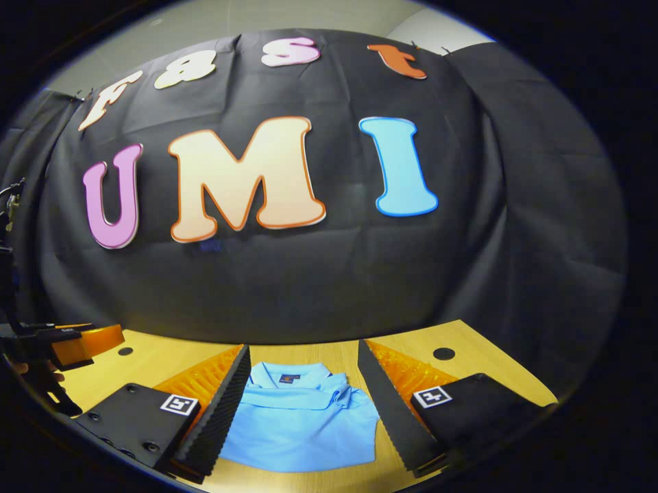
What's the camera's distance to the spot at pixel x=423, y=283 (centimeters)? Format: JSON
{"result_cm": 53.4}

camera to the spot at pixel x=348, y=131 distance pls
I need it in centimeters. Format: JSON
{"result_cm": 45.9}

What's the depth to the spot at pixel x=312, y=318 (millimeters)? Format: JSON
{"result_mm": 492}

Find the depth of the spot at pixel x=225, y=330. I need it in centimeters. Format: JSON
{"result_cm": 46.2}

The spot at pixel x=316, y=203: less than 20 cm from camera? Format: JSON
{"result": false}

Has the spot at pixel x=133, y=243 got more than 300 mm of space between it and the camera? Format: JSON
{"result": true}

